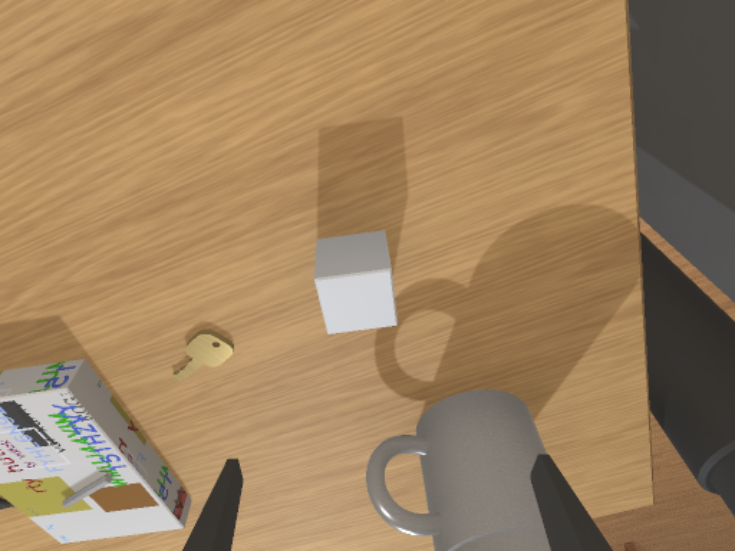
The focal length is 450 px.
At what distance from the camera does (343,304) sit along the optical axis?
18.1cm

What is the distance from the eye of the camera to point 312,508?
0.336m

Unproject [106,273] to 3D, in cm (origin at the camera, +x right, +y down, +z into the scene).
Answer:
(-11.7, -0.1, 20.2)

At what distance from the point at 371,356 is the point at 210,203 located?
0.115 metres

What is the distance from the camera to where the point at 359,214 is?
0.191 m

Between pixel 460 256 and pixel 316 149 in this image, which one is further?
pixel 460 256

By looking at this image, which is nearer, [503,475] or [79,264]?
[79,264]

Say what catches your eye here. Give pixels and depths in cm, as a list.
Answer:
- key (204, 352): 22.9 cm
- box (76, 449): 24.4 cm
- mug (468, 475): 22.7 cm
- cube (355, 281): 17.4 cm

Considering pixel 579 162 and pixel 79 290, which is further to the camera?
pixel 79 290

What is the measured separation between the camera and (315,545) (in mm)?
373

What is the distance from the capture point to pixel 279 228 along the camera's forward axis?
0.193 metres

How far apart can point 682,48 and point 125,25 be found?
18.47 inches

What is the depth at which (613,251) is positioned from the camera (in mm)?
209

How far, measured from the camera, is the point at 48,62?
0.150 metres

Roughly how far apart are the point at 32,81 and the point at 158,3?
53 millimetres

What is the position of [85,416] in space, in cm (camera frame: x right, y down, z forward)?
(-14.3, 7.2, 22.8)

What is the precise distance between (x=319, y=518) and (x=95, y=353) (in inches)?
8.40

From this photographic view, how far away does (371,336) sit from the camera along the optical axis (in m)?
0.233
